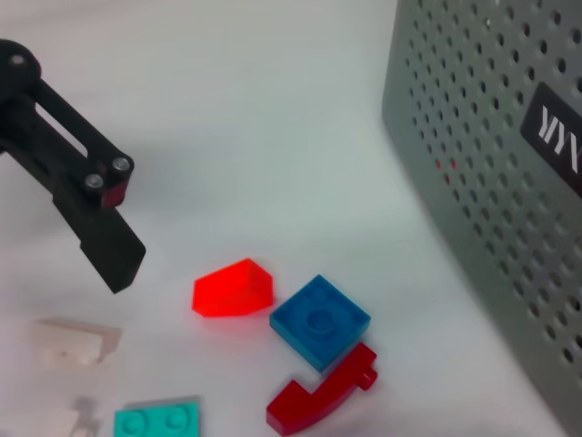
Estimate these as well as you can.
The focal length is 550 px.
Tell me if the spot at pixel (226, 221) is farther away than the spot at pixel (390, 333). (Y/N)
Y

Can you tell how far the spot at pixel (283, 290) is from the camera in cm? A rough figure will do. Answer in a sentence.
The depth of the spot at pixel (283, 290) is 26 cm.

Guess how far the spot at pixel (366, 181) is from the lens. (Unit: cm) A rough figure will do. Answer in a sentence.
The distance from the camera to the spot at pixel (366, 181) is 31 cm.

the spot at pixel (242, 251) further than 43 cm from cam
(Y/N)
N

The spot at pixel (390, 333) and the spot at pixel (242, 251): distance in cm? A rough figure will do. Answer in a sentence.
The direct distance between the spot at pixel (390, 333) and the spot at pixel (242, 251) works out to 8 cm.

Of the spot at pixel (477, 248) and the spot at pixel (75, 160), which sits deeper in the scene? Answer in a sentence.
Depth comparison of the spot at pixel (477, 248) and the spot at pixel (75, 160): the farther is the spot at pixel (477, 248).

